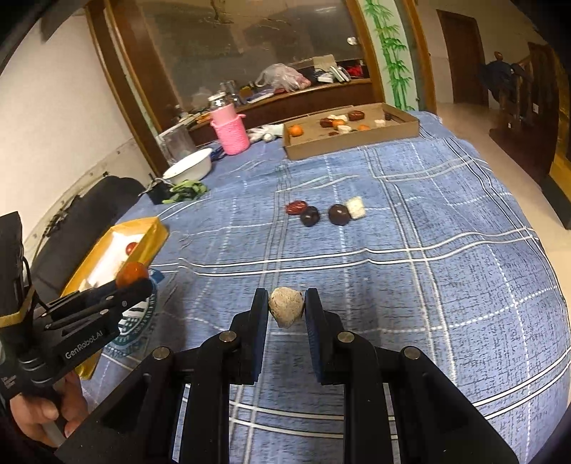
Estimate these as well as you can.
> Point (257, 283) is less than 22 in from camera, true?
Yep.
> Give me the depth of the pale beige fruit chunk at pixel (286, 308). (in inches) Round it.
Somewhere near 4 in.
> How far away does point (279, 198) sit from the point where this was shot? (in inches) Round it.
13 in.
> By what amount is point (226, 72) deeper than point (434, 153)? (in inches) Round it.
Just about 26 in.
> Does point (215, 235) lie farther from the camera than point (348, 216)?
Yep.
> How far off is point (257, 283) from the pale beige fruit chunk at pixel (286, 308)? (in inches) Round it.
Around 5 in.
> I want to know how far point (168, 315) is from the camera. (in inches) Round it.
9 in from the camera.
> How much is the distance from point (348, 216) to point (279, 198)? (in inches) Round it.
About 5 in apart.
